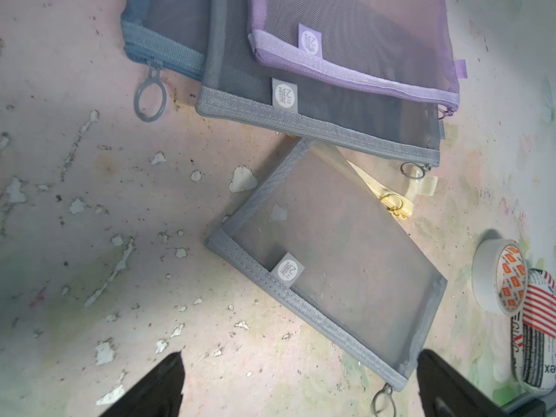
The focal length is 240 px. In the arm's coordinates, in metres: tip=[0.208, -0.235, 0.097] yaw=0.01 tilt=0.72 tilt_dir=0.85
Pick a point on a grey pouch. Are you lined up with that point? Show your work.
Grey pouch: at (359, 282)
Spot straight below the gripper: (238, 298)
Offset right in the picture ≈ 0.110 m
Offset up in the picture ≈ 0.000 m
Picture right, in the arm's axes = (cos(yaw), sin(yaw)) = (cos(0.01), sin(0.01)) = (1.000, 0.010)
Picture up, in the arm's axes = (-sin(yaw), cos(yaw)) = (-0.010, 1.000)
Move = offset right * picture right + offset up * picture up = 0.110 * (1.000, 0.010) + 0.000 * (-0.010, 1.000) = (0.110, 0.001) m
Goal = tip + move = (0.208, -0.235) + (0.110, 0.001) = (0.318, -0.234) m
Distance to move = sqrt(0.110^2 + 0.001^2) = 0.110 m
Lined up (within 0.02 m)? 0.110 >= 0.02, so no
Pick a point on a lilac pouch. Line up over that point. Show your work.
Lilac pouch: at (378, 38)
Spot straight below the gripper: (238, 298)
Offset right in the picture ≈ 0.123 m
Offset up in the picture ≈ 0.212 m
Picture right, in the arm's axes = (cos(yaw), sin(yaw)) = (cos(0.01), sin(0.01)) = (1.000, 0.010)
Picture up, in the arm's axes = (-sin(yaw), cos(yaw)) = (-0.010, 1.000)
Move = offset right * picture right + offset up * picture up = 0.123 * (1.000, 0.010) + 0.212 * (-0.010, 1.000) = (0.121, 0.213) m
Goal = tip + move = (0.208, -0.235) + (0.121, 0.213) = (0.329, -0.022) m
Distance to move = sqrt(0.121^2 + 0.213^2) = 0.245 m
Lined up before moving (within 0.02 m)? 0.245 >= 0.02, so no
